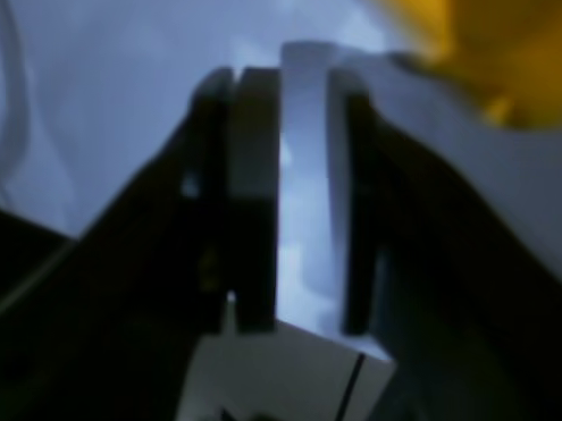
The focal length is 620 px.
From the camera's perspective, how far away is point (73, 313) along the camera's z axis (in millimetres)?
64

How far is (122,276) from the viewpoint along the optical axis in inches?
2.72

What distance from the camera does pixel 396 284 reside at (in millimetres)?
82

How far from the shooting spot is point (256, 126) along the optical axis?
91 mm
